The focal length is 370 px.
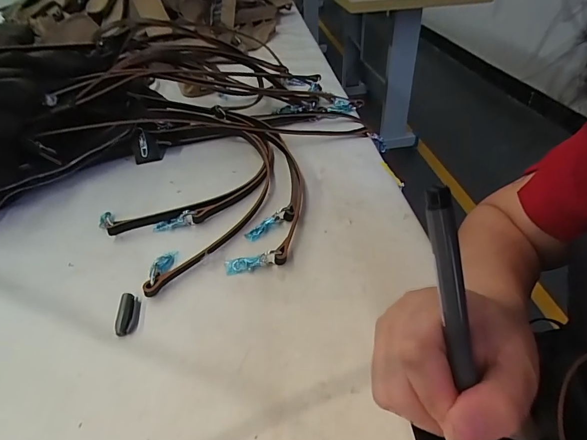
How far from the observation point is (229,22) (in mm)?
1115

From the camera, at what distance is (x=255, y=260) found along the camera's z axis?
0.36 meters

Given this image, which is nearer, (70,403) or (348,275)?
(70,403)

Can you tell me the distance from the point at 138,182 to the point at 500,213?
43.5 centimetres

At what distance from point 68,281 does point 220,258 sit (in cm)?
14.9

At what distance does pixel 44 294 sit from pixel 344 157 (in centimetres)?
37.4

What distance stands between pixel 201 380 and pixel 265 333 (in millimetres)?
60

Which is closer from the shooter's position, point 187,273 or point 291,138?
point 187,273

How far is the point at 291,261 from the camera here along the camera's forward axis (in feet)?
1.21

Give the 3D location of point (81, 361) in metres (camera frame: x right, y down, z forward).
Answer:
(-0.169, 0.113, 0.300)

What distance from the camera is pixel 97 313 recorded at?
0.34 metres

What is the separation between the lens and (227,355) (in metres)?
0.29

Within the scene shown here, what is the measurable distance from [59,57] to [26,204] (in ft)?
0.64

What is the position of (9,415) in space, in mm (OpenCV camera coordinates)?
(-207, 142, 276)

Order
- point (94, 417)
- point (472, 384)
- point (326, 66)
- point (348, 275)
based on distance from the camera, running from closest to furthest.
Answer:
point (472, 384), point (94, 417), point (348, 275), point (326, 66)

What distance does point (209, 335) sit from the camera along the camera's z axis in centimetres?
31.2

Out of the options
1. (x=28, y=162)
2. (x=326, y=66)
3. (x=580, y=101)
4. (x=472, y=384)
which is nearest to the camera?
(x=472, y=384)

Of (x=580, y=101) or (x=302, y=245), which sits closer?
(x=302, y=245)

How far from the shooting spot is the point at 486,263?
0.27 m

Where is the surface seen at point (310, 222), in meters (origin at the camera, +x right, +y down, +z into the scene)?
(0.019, 0.003, 0.410)

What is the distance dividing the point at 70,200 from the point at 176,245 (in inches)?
7.03

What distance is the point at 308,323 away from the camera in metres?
0.32

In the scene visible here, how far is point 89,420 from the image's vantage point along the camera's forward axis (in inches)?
10.49
